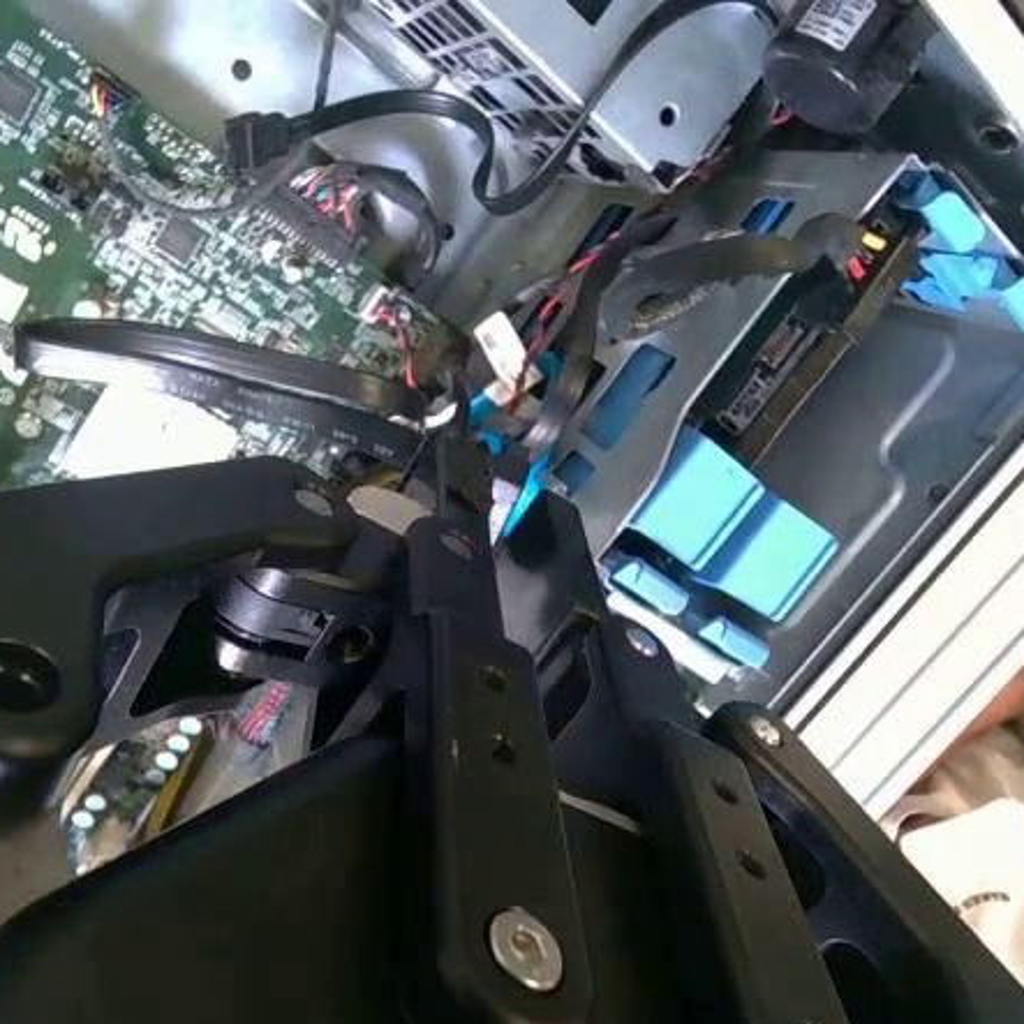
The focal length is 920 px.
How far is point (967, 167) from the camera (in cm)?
20.2
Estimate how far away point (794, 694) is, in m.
0.23
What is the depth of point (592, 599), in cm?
12.8
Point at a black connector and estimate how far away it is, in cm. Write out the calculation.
Pixel: (257, 137)
Opposite edges: (225, 143), (292, 143)
Size in the image = 292 − 225 = 67 px
True size ≈ 1.9 cm
Distance from the camera = focal length × true size / size in the image = 920 × 1.9 / 67 = 26.1 cm
